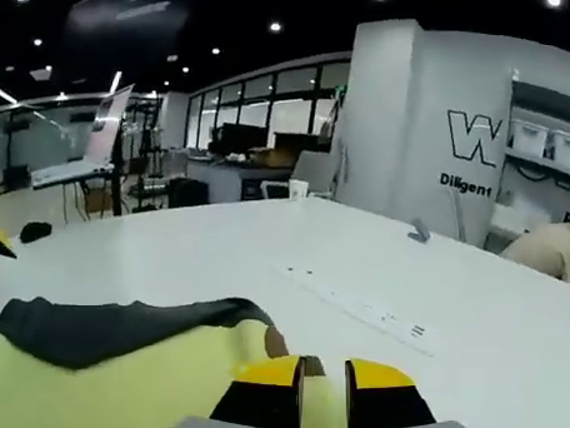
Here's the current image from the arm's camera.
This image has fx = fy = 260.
Query: Roughly how far is the spot at pixel <213, 53> from the spot at pixel <323, 81> in the actual scene (m)? Round it.
Result: 2.3
Query: What is the depth value of the spot at pixel <323, 84> (m)? Round it.
Result: 3.7
Query: What's the camera's distance to the spot at pixel <213, 53> (m)? Round it.
Result: 4.2
Query: Could you figure out which of the spot at pixel <495, 228> and the spot at pixel <331, 193> is farther away?
Result: spot at pixel <331, 193>
